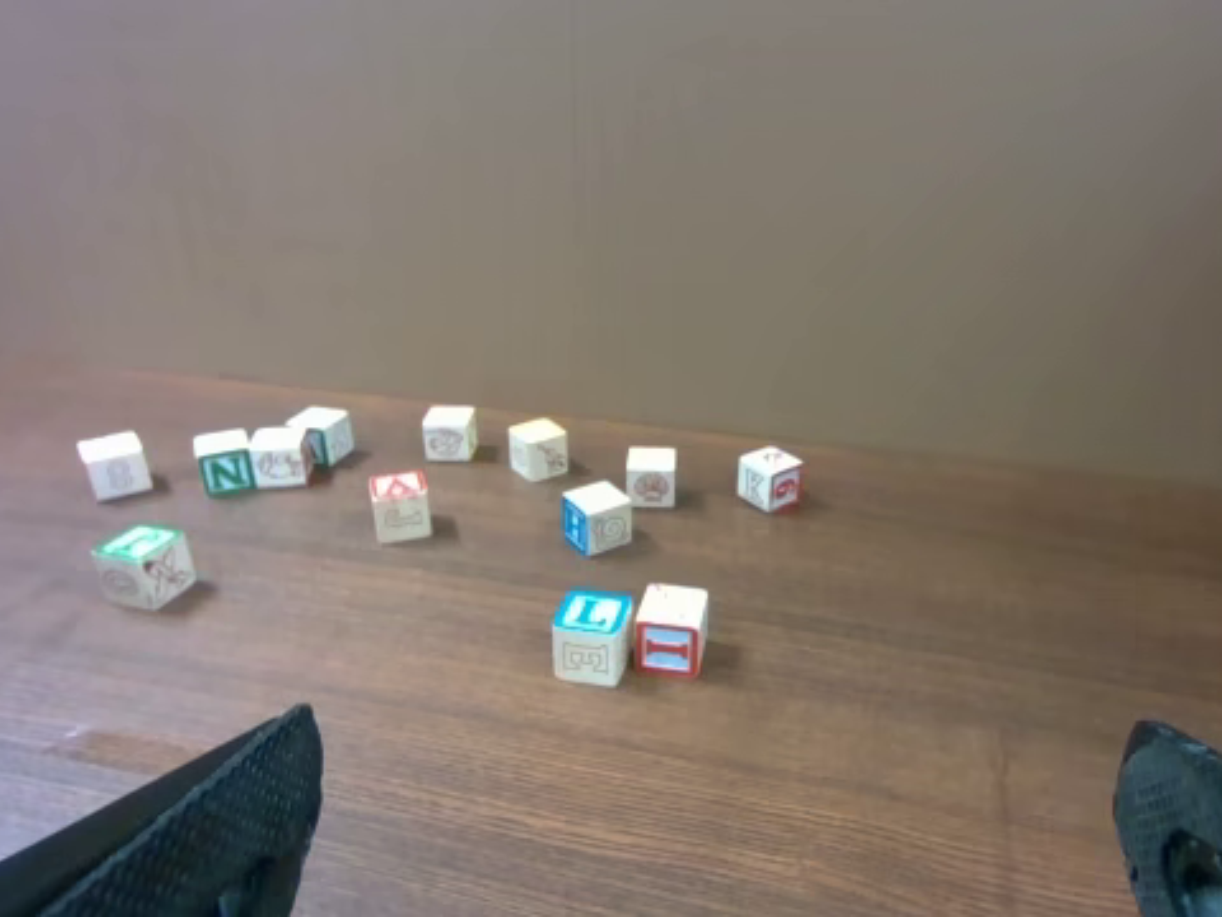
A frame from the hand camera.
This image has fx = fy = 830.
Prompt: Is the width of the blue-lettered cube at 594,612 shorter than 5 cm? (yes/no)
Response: yes

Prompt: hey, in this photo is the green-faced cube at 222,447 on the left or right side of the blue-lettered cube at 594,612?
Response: left

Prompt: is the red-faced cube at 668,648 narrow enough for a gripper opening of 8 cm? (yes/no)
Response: yes

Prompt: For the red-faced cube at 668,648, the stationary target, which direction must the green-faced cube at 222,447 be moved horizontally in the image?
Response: right

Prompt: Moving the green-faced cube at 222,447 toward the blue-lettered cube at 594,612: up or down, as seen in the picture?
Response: down

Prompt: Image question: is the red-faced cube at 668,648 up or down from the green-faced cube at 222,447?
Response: down

